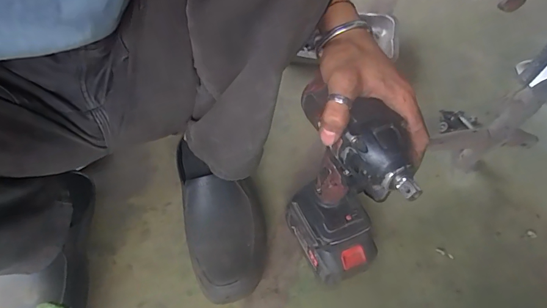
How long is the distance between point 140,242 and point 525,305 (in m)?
0.497

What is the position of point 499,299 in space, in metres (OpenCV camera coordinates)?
(0.280, 0.180, 0.481)

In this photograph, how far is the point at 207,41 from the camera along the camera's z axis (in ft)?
1.025

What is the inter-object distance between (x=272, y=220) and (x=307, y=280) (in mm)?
96

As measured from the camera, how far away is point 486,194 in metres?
0.580

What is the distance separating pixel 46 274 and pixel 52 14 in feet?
0.995

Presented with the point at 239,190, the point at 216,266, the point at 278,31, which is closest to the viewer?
the point at 278,31

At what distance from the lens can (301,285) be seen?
1.593 ft

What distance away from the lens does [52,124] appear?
38.7cm

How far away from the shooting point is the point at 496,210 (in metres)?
0.563

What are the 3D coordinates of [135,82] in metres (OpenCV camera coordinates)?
(-0.143, -0.073, 0.401)

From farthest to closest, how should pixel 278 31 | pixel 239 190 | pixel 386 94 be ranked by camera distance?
pixel 239 190
pixel 386 94
pixel 278 31

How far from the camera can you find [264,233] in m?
0.517

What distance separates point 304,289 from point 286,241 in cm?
7.1

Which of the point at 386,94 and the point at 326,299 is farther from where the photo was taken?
the point at 326,299

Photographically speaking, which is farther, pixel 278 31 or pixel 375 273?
pixel 375 273

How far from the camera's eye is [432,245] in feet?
1.711

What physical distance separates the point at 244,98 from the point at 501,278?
0.409m

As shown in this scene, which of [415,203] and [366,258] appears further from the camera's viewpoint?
[415,203]

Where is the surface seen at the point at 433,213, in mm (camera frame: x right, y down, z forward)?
(226, 84, 547)

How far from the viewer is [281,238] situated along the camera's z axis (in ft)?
1.740

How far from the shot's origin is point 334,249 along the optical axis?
444 mm

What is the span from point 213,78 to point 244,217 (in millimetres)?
205
